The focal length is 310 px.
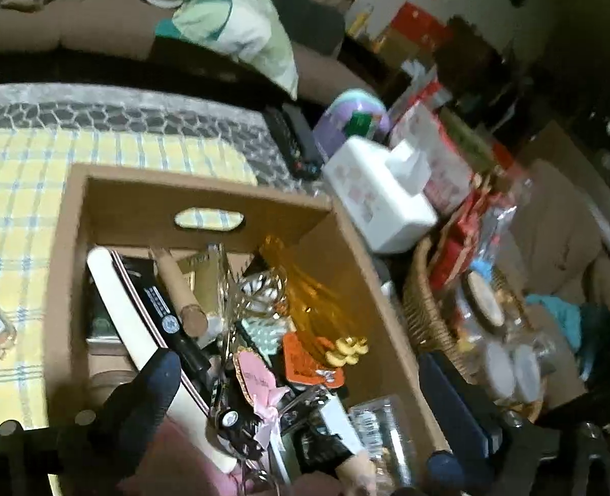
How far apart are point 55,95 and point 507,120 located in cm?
301.3

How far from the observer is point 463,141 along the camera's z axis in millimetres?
469

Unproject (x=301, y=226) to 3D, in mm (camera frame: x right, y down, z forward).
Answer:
(-3, -20, 294)

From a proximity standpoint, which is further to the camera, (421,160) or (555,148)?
(555,148)

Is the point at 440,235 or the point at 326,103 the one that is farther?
the point at 326,103

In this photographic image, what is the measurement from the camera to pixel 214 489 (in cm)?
10.6

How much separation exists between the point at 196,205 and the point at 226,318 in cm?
9.3

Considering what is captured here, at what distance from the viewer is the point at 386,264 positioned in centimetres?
44.5

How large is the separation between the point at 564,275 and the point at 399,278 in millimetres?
1306

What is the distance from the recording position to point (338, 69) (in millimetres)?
1200

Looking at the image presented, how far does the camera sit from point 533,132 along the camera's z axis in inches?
82.06

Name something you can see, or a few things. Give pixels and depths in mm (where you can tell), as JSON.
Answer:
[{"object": "leaf-print pillow", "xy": [230, 23], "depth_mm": 666}, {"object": "brown sofa", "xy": [108, 23]}]

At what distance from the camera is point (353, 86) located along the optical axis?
1.153 meters

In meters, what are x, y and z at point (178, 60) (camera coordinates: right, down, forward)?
(-0.349, -0.531, 0.714)

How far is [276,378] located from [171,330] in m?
0.073

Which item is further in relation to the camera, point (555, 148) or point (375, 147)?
point (555, 148)

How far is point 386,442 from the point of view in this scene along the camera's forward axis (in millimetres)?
176

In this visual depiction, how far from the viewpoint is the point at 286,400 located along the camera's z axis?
174 mm
